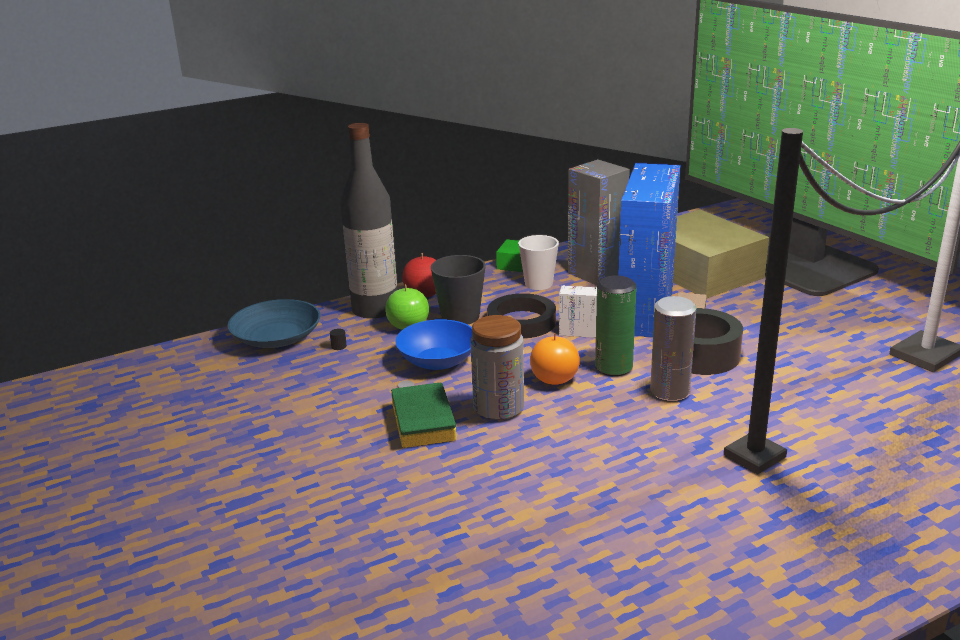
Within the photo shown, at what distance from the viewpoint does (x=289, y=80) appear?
5.73m

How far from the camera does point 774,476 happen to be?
44.78 inches

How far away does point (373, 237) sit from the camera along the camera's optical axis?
147.5cm

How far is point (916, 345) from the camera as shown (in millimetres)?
1370

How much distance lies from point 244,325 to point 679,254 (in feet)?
2.31

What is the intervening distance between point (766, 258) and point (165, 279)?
2.45 metres

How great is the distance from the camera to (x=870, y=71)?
1.44 meters

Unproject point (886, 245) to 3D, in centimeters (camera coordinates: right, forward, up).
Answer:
(63.0, 150.2, 11.5)

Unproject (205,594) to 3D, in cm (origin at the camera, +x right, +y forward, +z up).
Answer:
(-28.2, 99.5, -28.2)

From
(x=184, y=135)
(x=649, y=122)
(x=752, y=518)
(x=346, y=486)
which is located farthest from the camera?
(x=184, y=135)

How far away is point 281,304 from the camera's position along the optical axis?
1537 millimetres

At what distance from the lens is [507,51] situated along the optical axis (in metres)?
4.75

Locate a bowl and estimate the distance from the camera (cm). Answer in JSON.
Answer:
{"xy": [274, 323], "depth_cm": 152.3}

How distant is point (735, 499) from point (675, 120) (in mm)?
3498

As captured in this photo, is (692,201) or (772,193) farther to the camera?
(692,201)

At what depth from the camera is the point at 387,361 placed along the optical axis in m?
1.41

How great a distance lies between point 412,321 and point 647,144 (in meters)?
3.26

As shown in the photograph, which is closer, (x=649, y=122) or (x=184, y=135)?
(x=649, y=122)
